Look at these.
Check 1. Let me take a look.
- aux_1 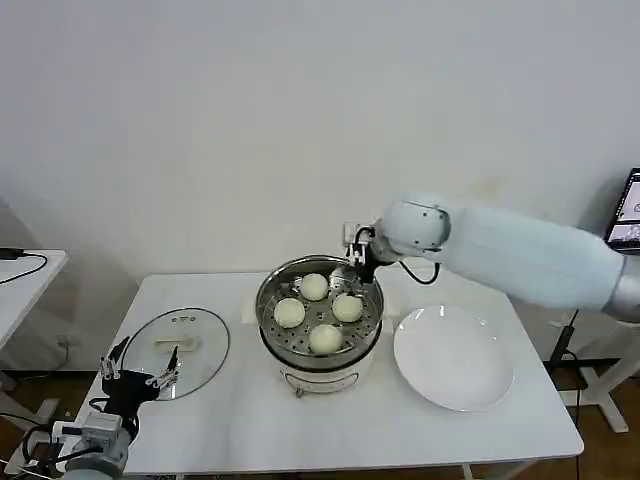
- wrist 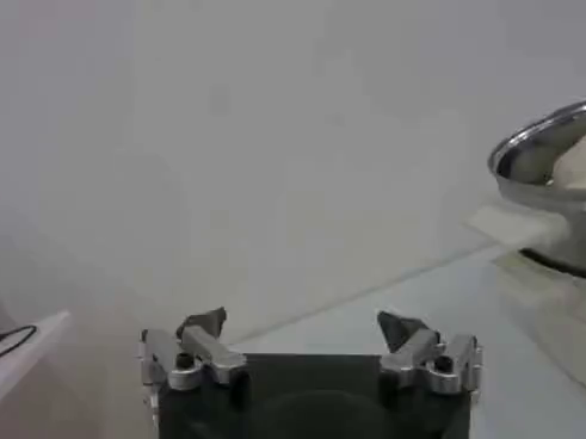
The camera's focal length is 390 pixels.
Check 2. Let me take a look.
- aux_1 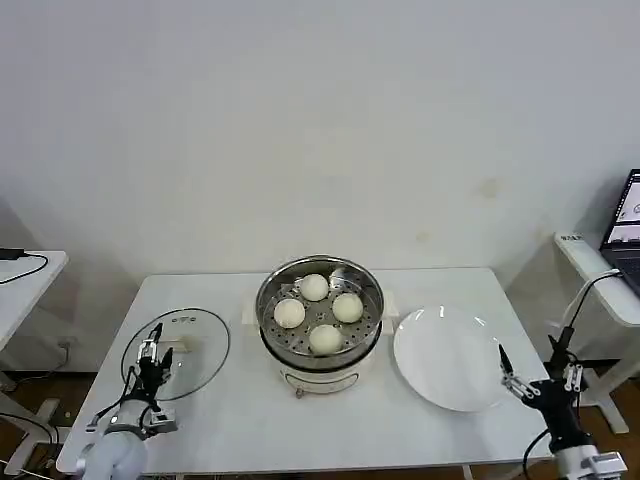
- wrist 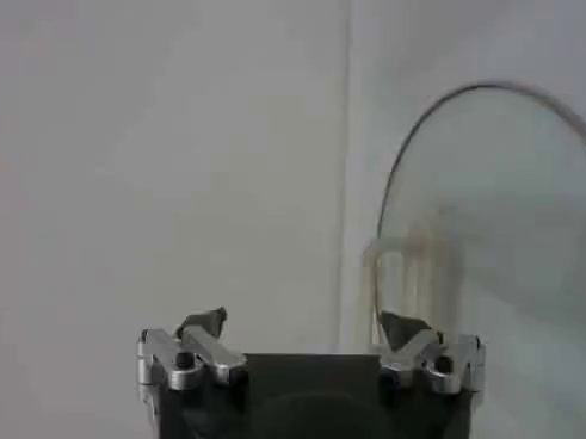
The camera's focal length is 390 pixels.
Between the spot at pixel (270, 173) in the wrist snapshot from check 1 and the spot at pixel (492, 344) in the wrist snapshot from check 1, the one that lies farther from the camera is the spot at pixel (270, 173) in the wrist snapshot from check 1.
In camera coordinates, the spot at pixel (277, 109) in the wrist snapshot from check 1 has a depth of 59 cm.
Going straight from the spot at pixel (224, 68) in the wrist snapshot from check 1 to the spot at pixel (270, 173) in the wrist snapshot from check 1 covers 17 cm.
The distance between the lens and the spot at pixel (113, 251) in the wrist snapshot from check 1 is 66 cm.
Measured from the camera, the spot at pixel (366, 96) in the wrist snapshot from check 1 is 59 cm away.
